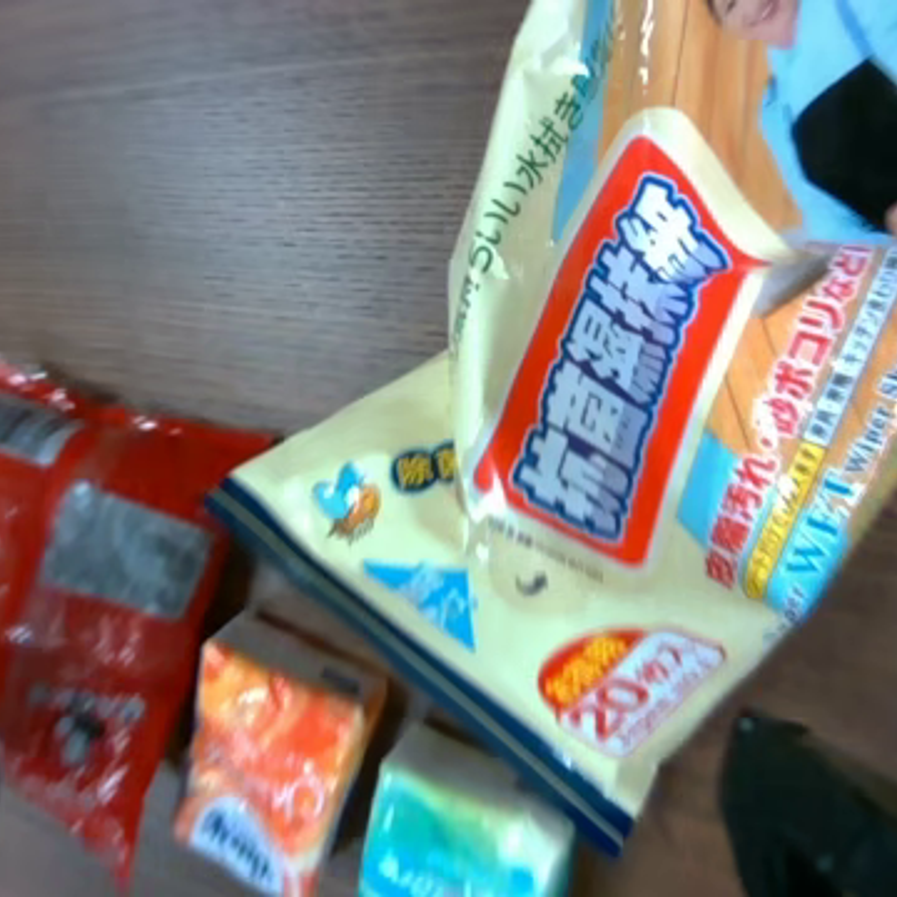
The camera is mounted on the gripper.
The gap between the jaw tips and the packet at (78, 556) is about 162 millimetres.
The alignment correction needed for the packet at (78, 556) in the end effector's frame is 82 millimetres left and 56 millimetres down.
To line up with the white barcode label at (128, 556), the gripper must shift left.
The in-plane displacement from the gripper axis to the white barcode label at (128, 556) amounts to 68 millimetres left and 57 millimetres down.
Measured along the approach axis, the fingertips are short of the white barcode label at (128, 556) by 129 millimetres.
